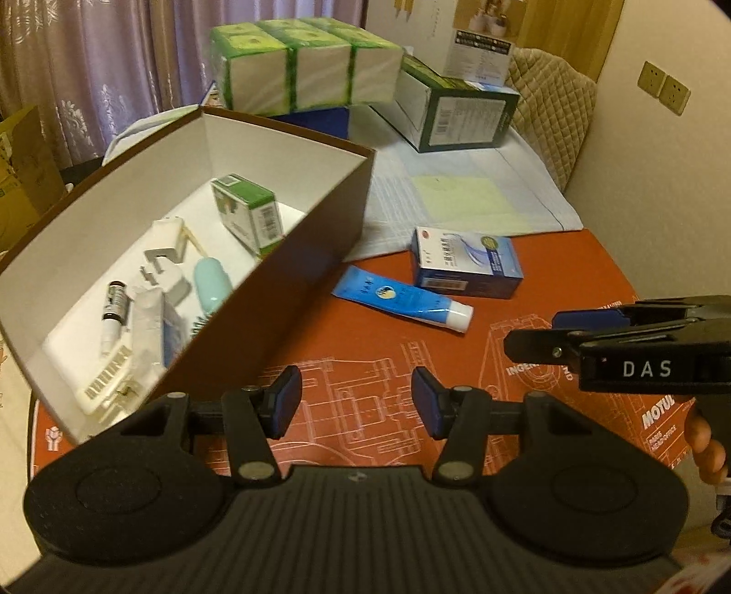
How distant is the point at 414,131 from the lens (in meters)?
0.525

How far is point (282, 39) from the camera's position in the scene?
35.1 centimetres

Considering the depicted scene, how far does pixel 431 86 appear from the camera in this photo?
443 millimetres

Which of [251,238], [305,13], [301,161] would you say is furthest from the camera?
[305,13]

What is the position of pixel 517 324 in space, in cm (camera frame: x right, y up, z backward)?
(17.6, -3.7, -34.5)

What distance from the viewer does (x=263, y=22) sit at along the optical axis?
17.46 inches

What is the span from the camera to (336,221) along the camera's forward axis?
11.89 inches

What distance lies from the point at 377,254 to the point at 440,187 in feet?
0.586

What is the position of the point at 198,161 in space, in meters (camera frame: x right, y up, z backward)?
(-0.213, 0.172, -0.397)

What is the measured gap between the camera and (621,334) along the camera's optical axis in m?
0.104

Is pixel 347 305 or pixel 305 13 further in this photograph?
pixel 305 13

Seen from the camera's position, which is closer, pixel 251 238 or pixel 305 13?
pixel 251 238

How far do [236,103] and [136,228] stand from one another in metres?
0.197

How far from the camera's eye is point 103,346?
255mm

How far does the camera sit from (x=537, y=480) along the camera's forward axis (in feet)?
0.170

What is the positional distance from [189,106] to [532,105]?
0.806m

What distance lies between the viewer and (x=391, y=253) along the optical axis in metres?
0.392

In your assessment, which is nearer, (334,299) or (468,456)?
(468,456)

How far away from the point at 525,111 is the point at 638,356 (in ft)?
2.751

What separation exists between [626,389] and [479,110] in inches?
21.56

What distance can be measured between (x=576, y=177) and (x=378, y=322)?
0.990 meters

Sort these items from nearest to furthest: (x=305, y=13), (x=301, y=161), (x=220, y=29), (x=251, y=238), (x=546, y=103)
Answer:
(x=251, y=238)
(x=301, y=161)
(x=220, y=29)
(x=546, y=103)
(x=305, y=13)

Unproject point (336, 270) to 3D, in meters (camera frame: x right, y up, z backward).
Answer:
(-0.022, 0.022, -0.369)
